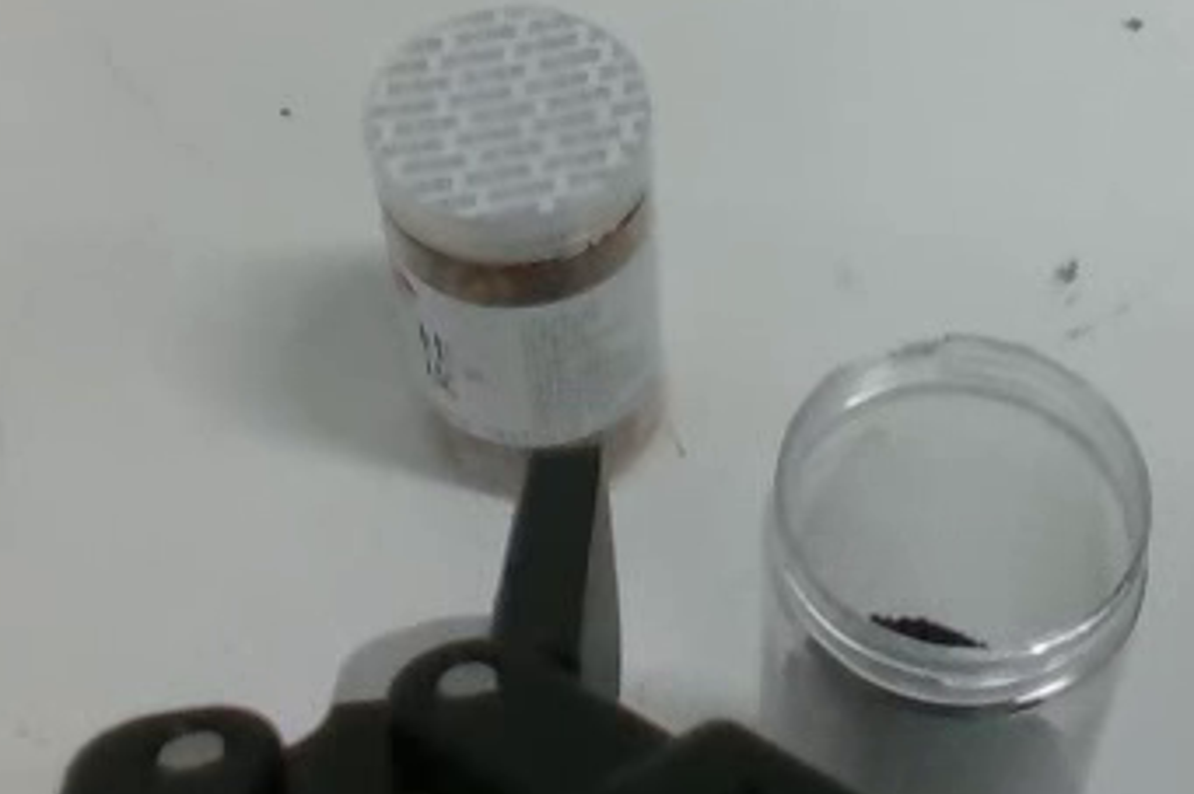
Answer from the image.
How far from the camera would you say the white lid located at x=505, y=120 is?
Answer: 0.465 m.
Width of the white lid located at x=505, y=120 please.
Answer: 0.061 m.
